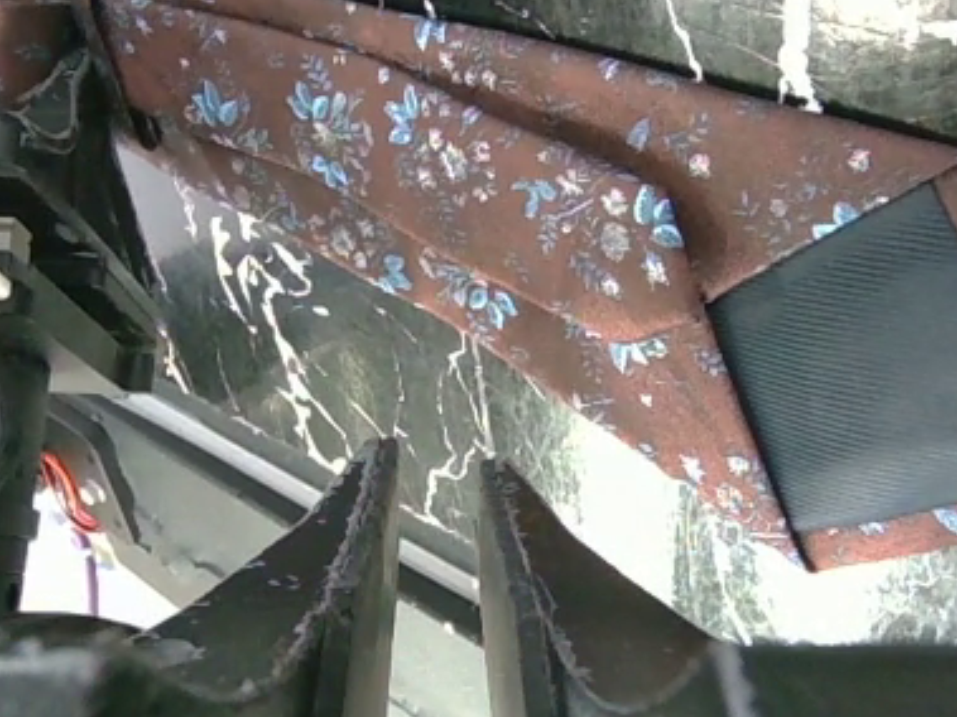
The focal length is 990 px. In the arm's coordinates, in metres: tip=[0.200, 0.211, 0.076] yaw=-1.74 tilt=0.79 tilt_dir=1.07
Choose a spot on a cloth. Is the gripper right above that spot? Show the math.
Cloth: at (561, 200)
Spot straight below the gripper: (642, 320)
Gap right in the picture: about -0.019 m
Gap up in the picture: about 0.018 m
Picture right, in the arm's axes = (cos(yaw), sin(yaw)) = (cos(-1.74), sin(-1.74)) = (-0.168, -0.986)
Picture up, in the arm's axes = (-sin(yaw), cos(yaw)) = (0.986, -0.168)
Move = gap right * picture right + gap up * picture up = -0.019 * (-0.168, -0.986) + 0.018 * (0.986, -0.168) = (0.021, 0.016) m
New position = tip + move = (0.200, 0.211) + (0.021, 0.016) = (0.221, 0.227) m
Distance to move = sqrt(0.021^2 + 0.016^2) = 0.026 m
Lined up (within 0.02 m)? 0.026 >= 0.02, so no
